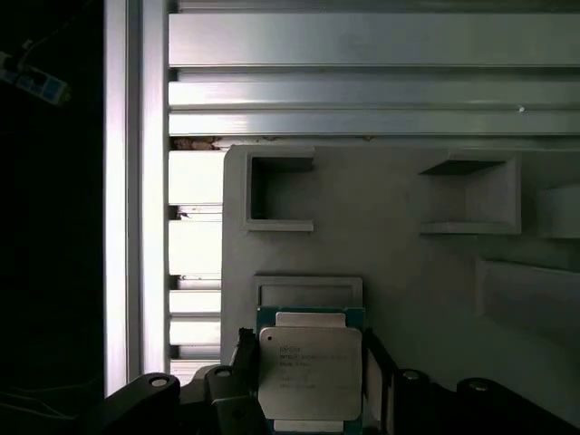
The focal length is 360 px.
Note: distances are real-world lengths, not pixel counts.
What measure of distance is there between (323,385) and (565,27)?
0.239 meters

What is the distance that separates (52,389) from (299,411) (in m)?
1.203

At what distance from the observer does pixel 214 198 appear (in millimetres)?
205

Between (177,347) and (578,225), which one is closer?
(578,225)

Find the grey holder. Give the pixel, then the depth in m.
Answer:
(408, 272), 0.198 m

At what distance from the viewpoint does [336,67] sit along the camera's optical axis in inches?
8.15

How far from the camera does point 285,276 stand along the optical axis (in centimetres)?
18.7

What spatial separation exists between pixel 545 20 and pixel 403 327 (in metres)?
0.195

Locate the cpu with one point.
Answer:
[310,372]

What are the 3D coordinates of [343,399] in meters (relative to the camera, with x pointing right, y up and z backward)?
(0.023, -0.072, -0.146)

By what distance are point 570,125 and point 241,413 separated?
0.776 feet

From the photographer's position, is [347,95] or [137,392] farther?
[347,95]

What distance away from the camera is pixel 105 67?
207mm

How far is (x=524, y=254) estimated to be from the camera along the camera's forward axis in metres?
0.199

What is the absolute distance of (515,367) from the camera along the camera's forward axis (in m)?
0.198

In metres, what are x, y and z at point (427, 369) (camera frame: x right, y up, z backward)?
(0.077, -0.081, -0.198)

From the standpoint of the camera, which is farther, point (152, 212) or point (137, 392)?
point (152, 212)

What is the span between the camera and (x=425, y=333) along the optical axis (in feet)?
0.650

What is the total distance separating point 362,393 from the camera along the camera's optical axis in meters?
0.149
